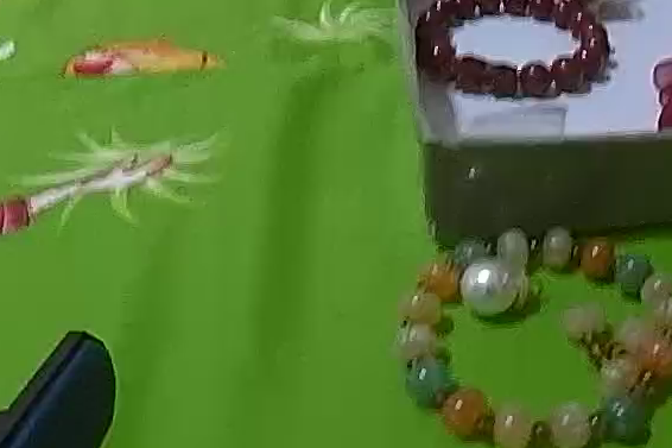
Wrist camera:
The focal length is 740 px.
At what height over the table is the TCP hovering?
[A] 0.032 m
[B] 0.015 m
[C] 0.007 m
[A]
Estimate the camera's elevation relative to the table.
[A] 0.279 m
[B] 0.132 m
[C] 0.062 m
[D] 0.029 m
[B]
